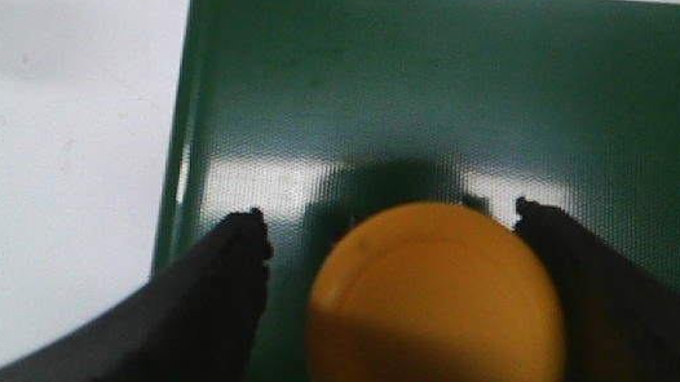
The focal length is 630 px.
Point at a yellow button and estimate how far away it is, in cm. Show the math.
Location: (436, 329)
Opposite edges: (308, 322), (561, 322)
Size in the image = 561 - 308 = 253 px
Actual size ~ 3.9 cm
Distance from the camera = focal length * actual size / size in the image = 630 * 3.9 / 253 = 9.7 cm
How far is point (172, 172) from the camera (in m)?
0.175
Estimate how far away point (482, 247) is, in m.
0.102
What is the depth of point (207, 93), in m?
0.175
